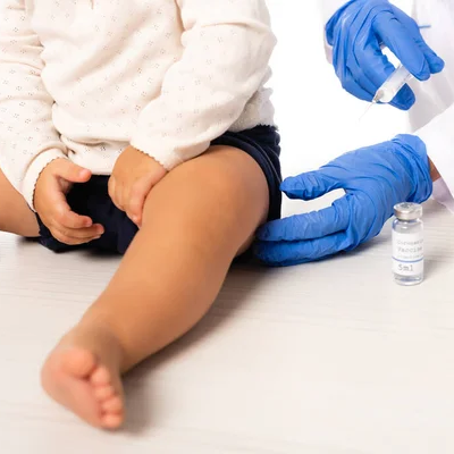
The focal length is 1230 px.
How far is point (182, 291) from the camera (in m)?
0.80
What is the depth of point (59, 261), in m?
0.95
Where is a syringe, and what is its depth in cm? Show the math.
Position in the image: (389, 87)
Edge pixels: (359, 120), (406, 69)
Span in pixels = √((406 - 359)² + (120 - 69)²) = 69 px
Real span ≈ 5.6 cm
Distance = focal length · real span / span in pixels = 1230 · 5.6 / 69 = 99.8 cm
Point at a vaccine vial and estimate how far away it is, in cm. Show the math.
Position in the image: (408, 244)
Edge pixels: (406, 202), (408, 284)
Span in pixels = √((408 - 406)² + (284 - 202)²) = 82 px
Real span ≈ 5.8 cm
Distance = focal length · real span / span in pixels = 1230 · 5.8 / 82 = 87.0 cm
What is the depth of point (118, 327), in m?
0.76
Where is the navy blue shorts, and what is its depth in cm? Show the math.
Position in the image: (125, 228)
Edge pixels: (39, 240), (279, 151)
Span in pixels = √((279 - 39)² + (240 - 151)²) = 256 px
Real span ≈ 19.2 cm
Distance = focal length · real span / span in pixels = 1230 · 19.2 / 256 = 92.2 cm
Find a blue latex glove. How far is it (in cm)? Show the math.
Position in the image: (354, 208)
Edge pixels: (259, 258), (425, 151)
Span in pixels = √((425 - 259)² + (258 - 151)²) = 197 px
Real span ≈ 15.1 cm
Distance = focal length · real span / span in pixels = 1230 · 15.1 / 197 = 94.3 cm
